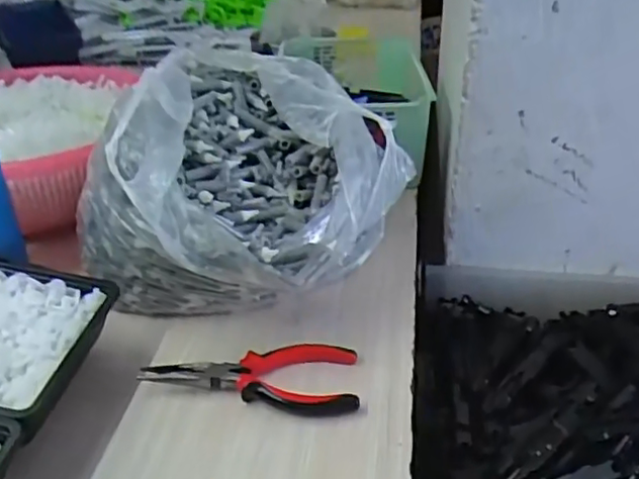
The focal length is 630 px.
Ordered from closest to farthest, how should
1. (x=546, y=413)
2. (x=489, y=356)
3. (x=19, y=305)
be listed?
(x=19, y=305) → (x=546, y=413) → (x=489, y=356)

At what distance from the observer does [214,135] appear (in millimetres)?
552

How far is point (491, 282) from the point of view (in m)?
0.722

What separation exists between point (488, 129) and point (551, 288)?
20.2 cm

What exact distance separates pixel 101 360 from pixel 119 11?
3.815 feet

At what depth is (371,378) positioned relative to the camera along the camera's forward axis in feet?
1.602

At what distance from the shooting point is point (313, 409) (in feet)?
1.489

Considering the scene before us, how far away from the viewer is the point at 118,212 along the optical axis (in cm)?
48.8

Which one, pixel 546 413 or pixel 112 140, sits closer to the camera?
pixel 112 140

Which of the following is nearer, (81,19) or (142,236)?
(142,236)

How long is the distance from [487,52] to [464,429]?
0.361 meters

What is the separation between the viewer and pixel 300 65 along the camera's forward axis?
0.588 meters

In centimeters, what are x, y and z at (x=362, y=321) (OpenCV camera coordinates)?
(3.7, 7.0, 53.9)

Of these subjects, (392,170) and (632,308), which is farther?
(632,308)

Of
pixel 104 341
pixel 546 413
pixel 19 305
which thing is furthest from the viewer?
pixel 546 413

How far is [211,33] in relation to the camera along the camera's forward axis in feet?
4.146

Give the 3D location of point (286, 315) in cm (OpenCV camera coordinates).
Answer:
(-2.8, 6.5, 54.1)

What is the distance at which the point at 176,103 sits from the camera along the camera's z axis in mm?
539

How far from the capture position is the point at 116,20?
137.6 centimetres

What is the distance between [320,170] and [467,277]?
0.260m

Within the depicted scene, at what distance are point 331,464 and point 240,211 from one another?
204 mm

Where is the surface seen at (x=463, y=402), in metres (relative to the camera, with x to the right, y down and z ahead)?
(0.145, 0.164, 0.636)

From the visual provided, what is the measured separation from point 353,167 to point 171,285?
180 millimetres
